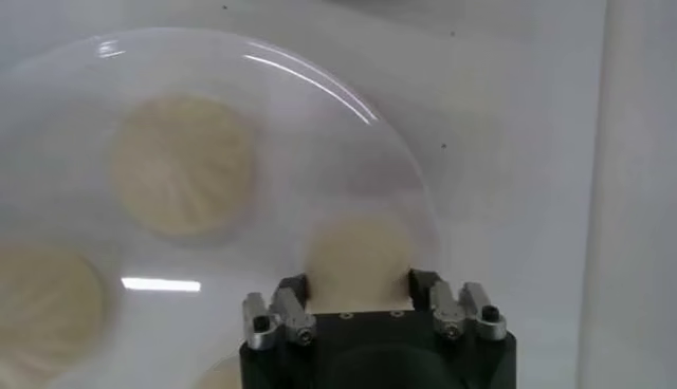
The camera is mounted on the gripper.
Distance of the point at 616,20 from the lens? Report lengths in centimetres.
Somewhere near 33.4cm.

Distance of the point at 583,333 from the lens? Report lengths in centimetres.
Somewhere near 31.4cm.

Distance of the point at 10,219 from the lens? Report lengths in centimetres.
Somewhere near 22.7cm.

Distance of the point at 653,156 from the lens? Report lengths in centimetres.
Somewhere near 33.9cm.

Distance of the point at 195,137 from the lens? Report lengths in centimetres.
Somewhere near 24.2cm.

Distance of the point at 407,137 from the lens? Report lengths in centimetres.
Somewhere near 27.0cm.

